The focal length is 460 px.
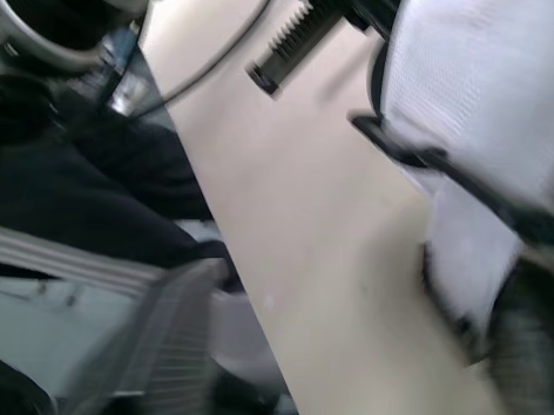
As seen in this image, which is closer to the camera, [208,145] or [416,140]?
[416,140]

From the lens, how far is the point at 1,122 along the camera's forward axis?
0.258m

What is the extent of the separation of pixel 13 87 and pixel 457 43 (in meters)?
0.237

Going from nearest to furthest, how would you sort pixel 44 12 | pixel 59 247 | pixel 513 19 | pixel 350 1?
pixel 513 19 < pixel 350 1 < pixel 44 12 < pixel 59 247

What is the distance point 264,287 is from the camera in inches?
8.11

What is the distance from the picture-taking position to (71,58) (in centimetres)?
24.9

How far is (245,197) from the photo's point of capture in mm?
244

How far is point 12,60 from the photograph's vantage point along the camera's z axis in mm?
244

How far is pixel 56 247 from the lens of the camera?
732 millimetres

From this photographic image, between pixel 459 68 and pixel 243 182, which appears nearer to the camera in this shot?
pixel 459 68

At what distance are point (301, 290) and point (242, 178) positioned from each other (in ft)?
0.277

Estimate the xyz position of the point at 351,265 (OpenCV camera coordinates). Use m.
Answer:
(0.029, 0.023, 0.179)

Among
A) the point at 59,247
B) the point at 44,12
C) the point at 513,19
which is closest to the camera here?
the point at 513,19

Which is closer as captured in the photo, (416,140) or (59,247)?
(416,140)

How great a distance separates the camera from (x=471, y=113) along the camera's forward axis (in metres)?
0.081

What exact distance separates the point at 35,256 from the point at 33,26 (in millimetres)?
571

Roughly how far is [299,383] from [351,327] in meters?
0.029

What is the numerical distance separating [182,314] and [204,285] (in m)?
0.013

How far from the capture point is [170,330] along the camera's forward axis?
2.92 inches

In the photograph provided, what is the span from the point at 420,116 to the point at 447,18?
19 mm

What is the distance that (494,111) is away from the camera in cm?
7.6

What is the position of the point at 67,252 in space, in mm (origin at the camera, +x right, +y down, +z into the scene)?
(-329, 72, 739)

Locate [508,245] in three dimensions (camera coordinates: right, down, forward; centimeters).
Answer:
(4.0, 0.7, 7.6)
